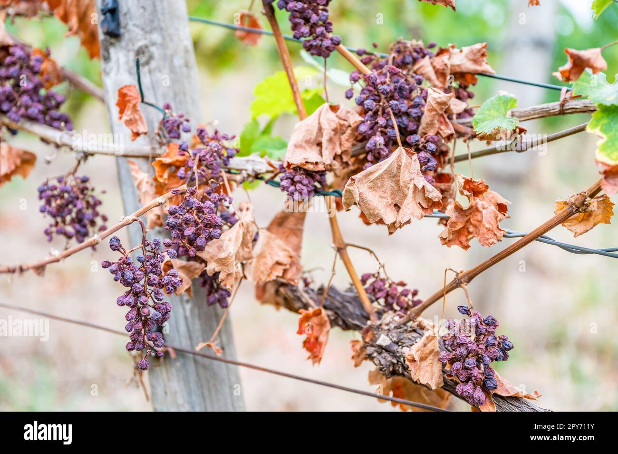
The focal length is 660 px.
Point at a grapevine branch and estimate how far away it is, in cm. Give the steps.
Position in the image: (329, 200)
Edge pixels: (262, 0), (371, 319)
Size in pixels = sqrt((371 - 262)^2 + (319 - 0)^2) = 337 px
Real size ≈ 42.4 cm
Distance = focal length * real size / size in pixels = 660 * 42.4 / 337 = 83.0 cm
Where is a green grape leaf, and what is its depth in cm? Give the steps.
Position in the image: (282, 94)
Edge pixels: (251, 105), (320, 86)
Size in pixels = sqrt((320 - 251)^2 + (105 - 86)^2) = 72 px
Real size ≈ 10.3 cm
Distance = focal length * real size / size in pixels = 660 * 10.3 / 72 = 94.4 cm
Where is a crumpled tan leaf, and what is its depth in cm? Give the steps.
Position in the image: (393, 191)
Edge pixels: (343, 192), (439, 191)
Size in pixels = sqrt((439 - 343)^2 + (192 - 191)^2) = 96 px
Real size ≈ 10.3 cm
Distance = focal length * real size / size in pixels = 660 * 10.3 / 96 = 70.8 cm
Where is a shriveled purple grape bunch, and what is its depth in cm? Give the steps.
Position in the image: (144, 294)
Edge pixels: (144, 240), (148, 367)
Size in pixels = sqrt((148 - 144)^2 + (367 - 240)^2) = 127 px
Real size ≈ 12.8 cm
Distance = focal length * real size / size in pixels = 660 * 12.8 / 127 = 66.5 cm
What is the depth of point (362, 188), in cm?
70.9
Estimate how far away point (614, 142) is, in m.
0.618
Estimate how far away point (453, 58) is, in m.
0.805
